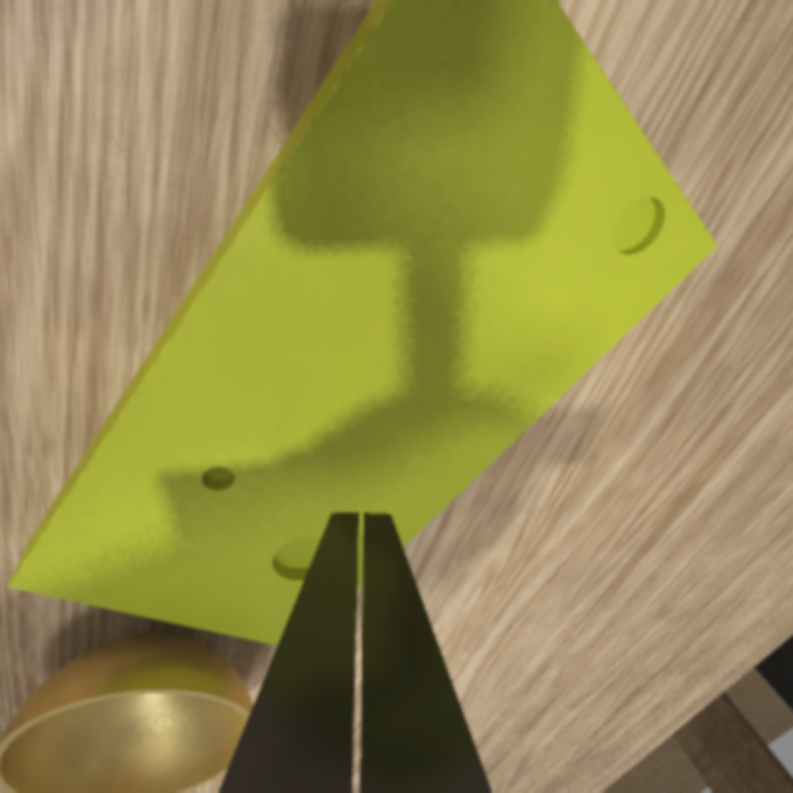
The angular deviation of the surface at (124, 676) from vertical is 10°.
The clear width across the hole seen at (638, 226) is 0.014 meters.
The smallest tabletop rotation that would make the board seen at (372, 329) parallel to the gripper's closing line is 51°.
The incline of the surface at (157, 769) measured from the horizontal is 72°.
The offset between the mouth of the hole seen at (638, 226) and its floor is 0.003 meters.
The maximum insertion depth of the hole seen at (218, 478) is 0.004 meters.
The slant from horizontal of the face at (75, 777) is 74°.
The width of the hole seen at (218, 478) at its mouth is 0.009 meters.
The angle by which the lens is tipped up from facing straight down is 37°.
